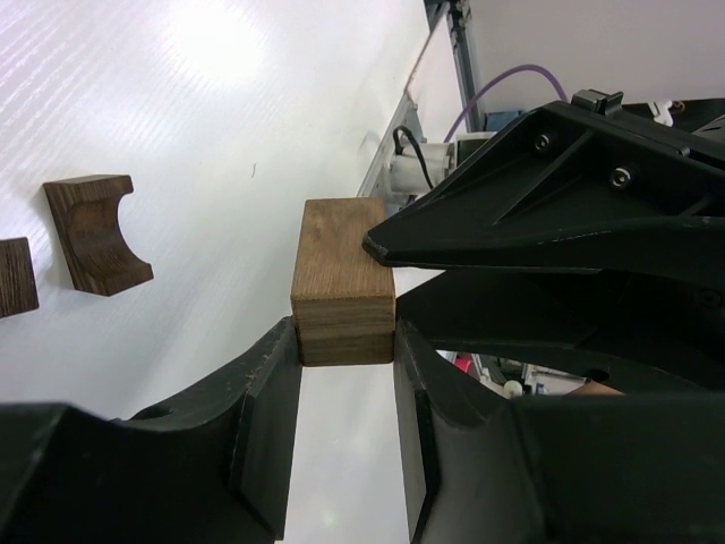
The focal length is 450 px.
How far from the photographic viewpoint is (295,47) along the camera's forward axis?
0.390 metres

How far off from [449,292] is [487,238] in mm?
45

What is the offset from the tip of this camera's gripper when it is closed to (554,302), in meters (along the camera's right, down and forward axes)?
(0.076, -0.008, 0.015)

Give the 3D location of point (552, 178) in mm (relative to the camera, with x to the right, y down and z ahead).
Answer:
(57, -29, 136)

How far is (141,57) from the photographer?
26.2 centimetres

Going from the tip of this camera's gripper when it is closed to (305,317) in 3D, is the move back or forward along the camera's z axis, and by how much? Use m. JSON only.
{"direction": "back", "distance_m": 0.020}

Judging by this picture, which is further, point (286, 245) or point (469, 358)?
point (469, 358)

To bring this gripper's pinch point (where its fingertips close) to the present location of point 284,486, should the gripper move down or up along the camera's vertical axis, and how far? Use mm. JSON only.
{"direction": "down", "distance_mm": 37}

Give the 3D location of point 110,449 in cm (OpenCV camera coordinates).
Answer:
(-2.6, 1.8, 4.4)

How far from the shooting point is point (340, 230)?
15.1 centimetres

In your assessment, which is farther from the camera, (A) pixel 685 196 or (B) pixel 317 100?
(B) pixel 317 100

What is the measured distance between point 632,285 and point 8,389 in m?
0.285

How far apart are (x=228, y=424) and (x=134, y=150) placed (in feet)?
0.812

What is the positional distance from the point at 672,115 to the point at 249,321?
0.913 metres

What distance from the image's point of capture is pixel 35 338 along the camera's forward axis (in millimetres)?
226

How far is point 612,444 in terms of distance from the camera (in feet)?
0.104

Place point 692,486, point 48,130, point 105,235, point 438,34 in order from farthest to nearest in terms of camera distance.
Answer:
1. point 438,34
2. point 105,235
3. point 48,130
4. point 692,486

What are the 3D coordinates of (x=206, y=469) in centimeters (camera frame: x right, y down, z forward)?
(-2.2, 2.7, 6.1)

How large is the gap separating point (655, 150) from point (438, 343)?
0.288 ft

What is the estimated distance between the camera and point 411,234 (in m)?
0.135

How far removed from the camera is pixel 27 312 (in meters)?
0.222

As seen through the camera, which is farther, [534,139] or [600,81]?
[600,81]

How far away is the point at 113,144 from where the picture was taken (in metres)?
0.253

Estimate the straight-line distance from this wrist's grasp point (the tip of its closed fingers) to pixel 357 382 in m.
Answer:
0.428

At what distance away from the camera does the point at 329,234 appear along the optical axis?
150mm

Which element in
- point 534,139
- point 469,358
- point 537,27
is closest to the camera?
point 534,139

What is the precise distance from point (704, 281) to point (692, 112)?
0.946 m
